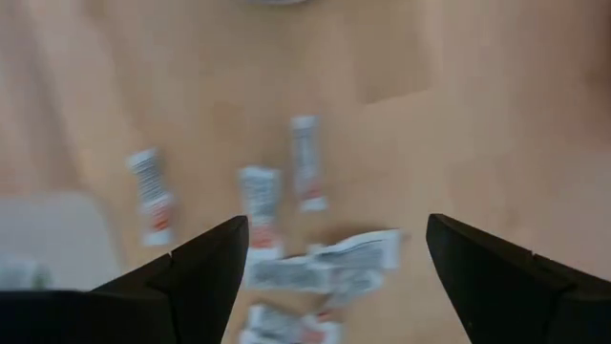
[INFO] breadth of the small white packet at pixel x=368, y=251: 23 mm
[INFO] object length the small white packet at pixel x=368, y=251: 60 mm
